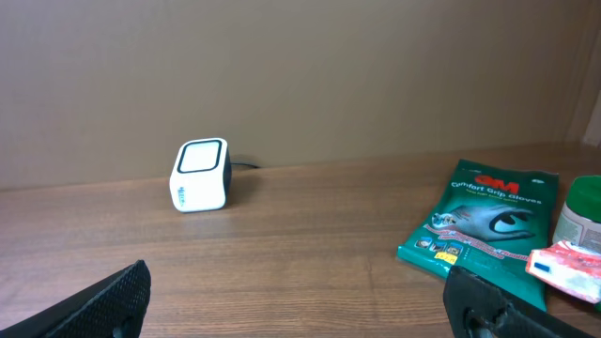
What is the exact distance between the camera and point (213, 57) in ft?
1.824

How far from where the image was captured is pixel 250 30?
0.535 metres

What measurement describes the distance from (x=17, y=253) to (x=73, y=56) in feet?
1.148

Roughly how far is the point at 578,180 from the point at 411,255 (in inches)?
7.77

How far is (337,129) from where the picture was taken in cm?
61.3

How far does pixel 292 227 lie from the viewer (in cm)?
44.6

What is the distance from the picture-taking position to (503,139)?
0.620 meters

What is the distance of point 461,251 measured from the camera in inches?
13.57

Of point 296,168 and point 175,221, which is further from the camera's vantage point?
point 296,168

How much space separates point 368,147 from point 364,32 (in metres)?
0.221

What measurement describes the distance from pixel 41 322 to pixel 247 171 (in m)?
0.583

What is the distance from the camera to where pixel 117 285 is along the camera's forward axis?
78mm

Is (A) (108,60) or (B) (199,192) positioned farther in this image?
(A) (108,60)

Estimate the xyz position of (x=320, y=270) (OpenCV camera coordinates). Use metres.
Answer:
(0.028, 0.122, 0.362)

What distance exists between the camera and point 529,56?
552 millimetres

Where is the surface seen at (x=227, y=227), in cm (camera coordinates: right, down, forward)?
(-10.6, 9.0, 46.2)

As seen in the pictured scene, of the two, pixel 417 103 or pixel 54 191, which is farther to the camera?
pixel 54 191

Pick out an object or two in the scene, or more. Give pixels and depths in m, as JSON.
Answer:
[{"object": "green glove pack", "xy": [484, 230], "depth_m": 0.375}, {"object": "green-capped bottle", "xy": [581, 211], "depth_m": 0.311}]
